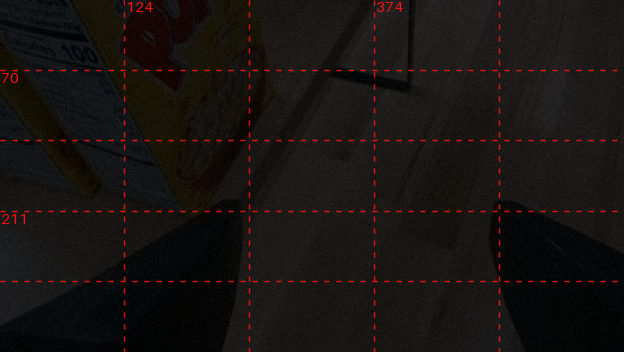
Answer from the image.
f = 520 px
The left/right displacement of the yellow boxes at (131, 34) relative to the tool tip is 63 millimetres to the left.
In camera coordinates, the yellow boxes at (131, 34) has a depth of 140 millimetres.
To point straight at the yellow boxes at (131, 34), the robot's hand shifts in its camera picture up.
